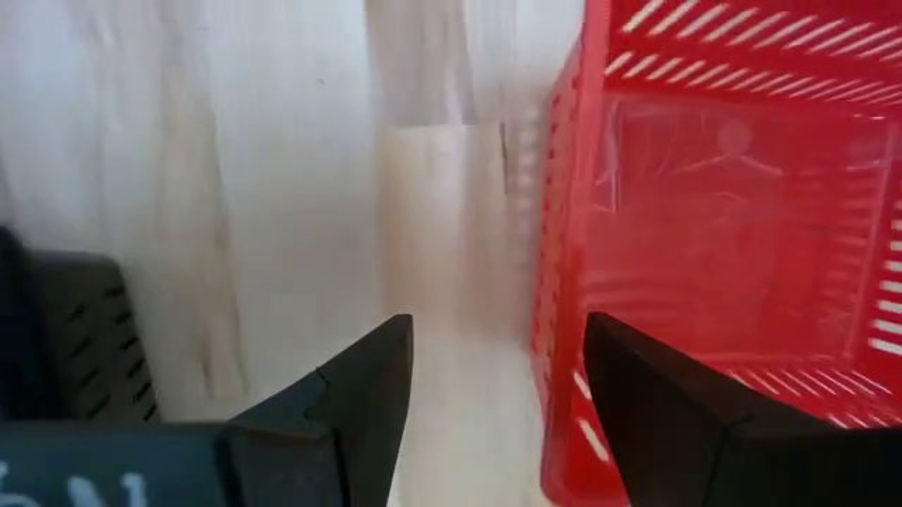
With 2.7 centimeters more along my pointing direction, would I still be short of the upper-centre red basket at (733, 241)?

Yes

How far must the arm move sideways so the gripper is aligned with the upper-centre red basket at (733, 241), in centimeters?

Right by 8.9 centimeters

